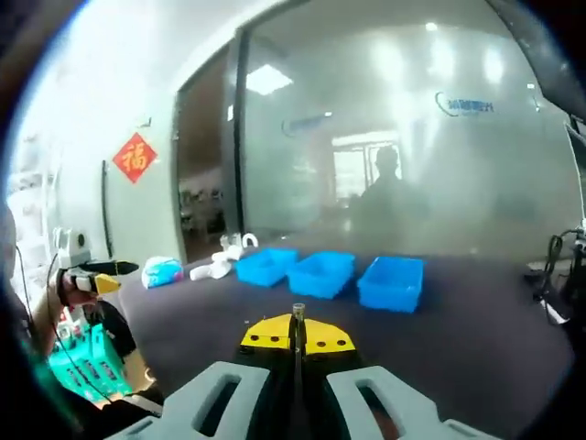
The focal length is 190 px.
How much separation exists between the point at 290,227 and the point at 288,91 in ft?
2.075

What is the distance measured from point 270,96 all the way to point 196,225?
1168 mm

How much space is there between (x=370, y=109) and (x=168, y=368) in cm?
86.5

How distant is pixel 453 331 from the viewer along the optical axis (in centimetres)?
20.1

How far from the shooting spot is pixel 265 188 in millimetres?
889

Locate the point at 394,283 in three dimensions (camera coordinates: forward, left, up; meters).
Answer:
(0.411, -0.215, -0.135)

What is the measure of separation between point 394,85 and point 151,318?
986mm

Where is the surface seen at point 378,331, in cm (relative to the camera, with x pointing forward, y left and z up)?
(25.9, -11.9, -16.5)

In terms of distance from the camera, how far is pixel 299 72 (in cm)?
67.7

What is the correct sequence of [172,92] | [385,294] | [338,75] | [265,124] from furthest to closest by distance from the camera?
[172,92], [265,124], [338,75], [385,294]

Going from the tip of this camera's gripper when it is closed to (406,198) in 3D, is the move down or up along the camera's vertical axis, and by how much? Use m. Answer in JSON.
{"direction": "up", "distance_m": 0.150}

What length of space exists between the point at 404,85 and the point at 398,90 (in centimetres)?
3.2

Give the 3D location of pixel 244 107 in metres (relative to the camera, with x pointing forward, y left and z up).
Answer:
(0.879, 0.322, 0.647)

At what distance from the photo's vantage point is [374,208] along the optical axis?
0.649 metres

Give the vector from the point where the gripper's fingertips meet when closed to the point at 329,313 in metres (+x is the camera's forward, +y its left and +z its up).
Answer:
(0.205, -0.036, -0.104)

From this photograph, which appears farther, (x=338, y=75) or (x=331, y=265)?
(x=338, y=75)

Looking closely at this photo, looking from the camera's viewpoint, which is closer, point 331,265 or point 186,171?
point 331,265

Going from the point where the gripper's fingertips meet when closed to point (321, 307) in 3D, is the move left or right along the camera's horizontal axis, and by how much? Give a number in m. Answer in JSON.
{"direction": "right", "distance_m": 0.025}

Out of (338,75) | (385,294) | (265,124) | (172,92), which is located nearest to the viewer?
(385,294)

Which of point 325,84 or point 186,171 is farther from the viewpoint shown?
point 186,171

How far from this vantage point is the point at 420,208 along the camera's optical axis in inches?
22.15

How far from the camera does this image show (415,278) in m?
0.384

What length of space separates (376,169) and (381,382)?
66.6 cm

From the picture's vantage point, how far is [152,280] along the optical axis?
438mm

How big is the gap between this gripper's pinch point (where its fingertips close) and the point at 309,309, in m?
0.247

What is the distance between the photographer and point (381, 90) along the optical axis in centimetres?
53.7

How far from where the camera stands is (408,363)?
176 mm
